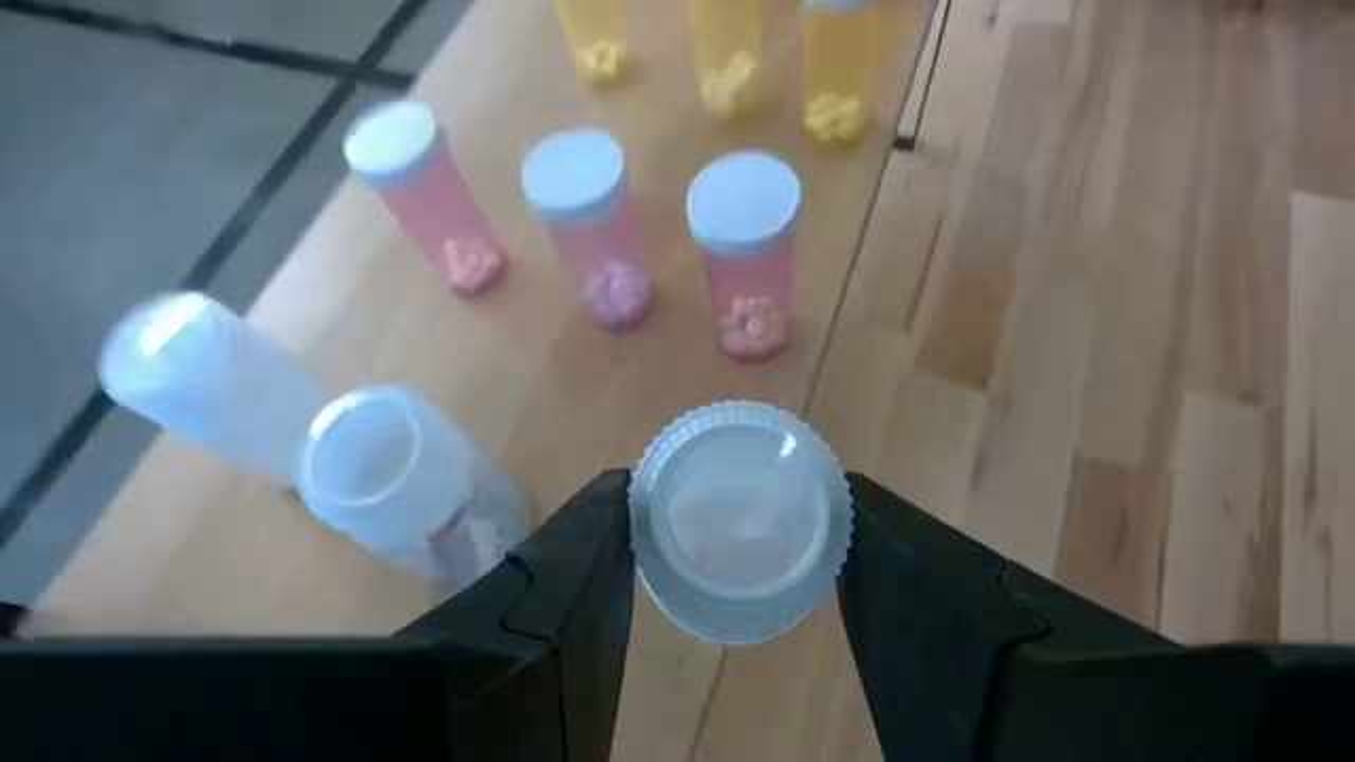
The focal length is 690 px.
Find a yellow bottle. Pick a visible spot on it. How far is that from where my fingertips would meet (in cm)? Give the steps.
Where the fingertips would meet: at (745, 506), depth ≈ 11.0 cm
Yellow bottle: at (835, 49), depth ≈ 21.7 cm
Forward = object depth - fingertip depth = 21.7 - 11.0 = 10.7 cm
Right of the fingertips ≈ 3.9 cm
Down from the fingertips ≈ -12.6 cm
Total distance = √(forward² + right² + down²) = √(10.7² + 3.9² + (-12.6)²) = 17.0 cm
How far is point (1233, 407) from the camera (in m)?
0.329
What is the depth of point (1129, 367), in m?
0.344
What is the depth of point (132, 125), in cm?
187.7
